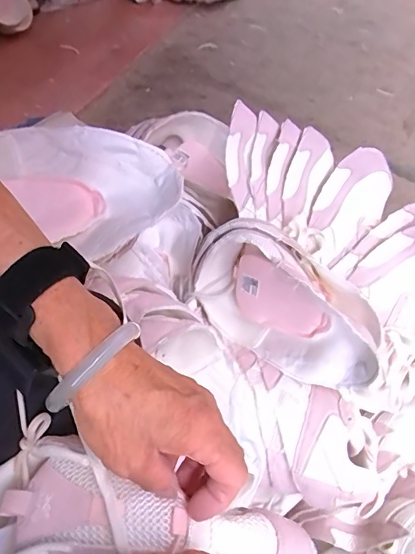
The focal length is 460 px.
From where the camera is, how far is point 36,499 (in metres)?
0.278

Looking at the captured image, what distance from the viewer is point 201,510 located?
0.266 meters

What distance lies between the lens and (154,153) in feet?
1.457

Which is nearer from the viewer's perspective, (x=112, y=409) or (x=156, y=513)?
(x=112, y=409)

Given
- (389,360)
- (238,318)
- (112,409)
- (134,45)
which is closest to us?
(112,409)

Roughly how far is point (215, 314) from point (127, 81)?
985mm

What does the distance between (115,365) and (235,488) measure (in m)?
0.099

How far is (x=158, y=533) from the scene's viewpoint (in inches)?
10.41

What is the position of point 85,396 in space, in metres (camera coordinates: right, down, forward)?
(-0.063, 0.062, 0.231)

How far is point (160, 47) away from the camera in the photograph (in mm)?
1534

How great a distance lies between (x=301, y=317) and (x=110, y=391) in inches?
12.70

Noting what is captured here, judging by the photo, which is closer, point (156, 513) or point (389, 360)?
point (156, 513)

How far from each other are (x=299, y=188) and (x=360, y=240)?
0.326 ft

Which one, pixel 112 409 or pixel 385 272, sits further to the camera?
pixel 385 272

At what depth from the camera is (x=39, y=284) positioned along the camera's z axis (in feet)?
0.771

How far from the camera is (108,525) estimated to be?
0.266m

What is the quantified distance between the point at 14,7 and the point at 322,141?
127.8 centimetres

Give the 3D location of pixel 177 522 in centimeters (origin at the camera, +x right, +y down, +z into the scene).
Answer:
(-1.8, 14.9, 26.7)

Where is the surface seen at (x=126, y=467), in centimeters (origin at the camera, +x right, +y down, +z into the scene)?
(-4.3, 10.0, 23.3)

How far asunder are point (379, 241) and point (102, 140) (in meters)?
0.334

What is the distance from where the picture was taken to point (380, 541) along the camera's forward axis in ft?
1.697

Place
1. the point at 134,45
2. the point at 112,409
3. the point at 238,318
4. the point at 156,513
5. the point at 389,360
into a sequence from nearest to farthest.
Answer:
1. the point at 112,409
2. the point at 156,513
3. the point at 389,360
4. the point at 238,318
5. the point at 134,45

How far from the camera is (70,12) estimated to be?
5.225 feet
